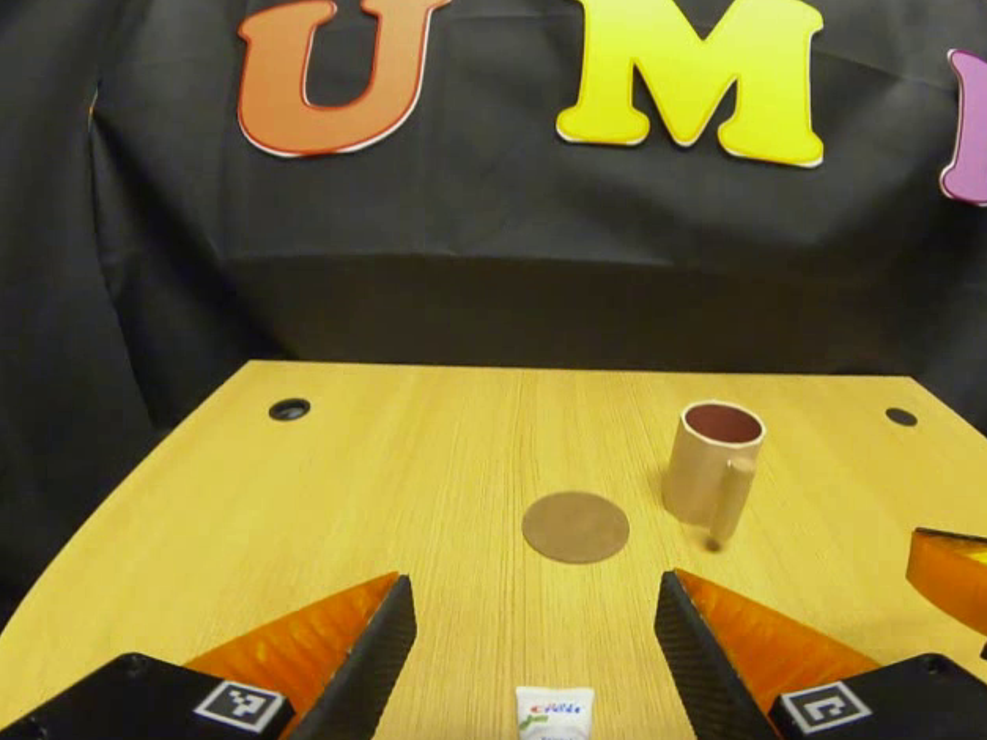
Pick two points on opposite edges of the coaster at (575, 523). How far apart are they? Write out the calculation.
Real size ≈ 8.3 cm
Edge pixels: (521, 527), (627, 527)
Size in the image = 627 - 521 = 106 px
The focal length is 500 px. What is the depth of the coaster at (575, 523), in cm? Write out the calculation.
Depth = focal length · real size / size in the image = 500 · 8.3 / 106 = 39.2 cm
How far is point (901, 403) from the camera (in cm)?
57.4
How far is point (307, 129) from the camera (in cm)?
50.3
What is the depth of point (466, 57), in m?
0.487
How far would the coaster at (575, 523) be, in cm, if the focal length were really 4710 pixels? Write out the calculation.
Depth = focal length · real size / size in the image = 4710 · 8.3 / 106 = 368.8 cm
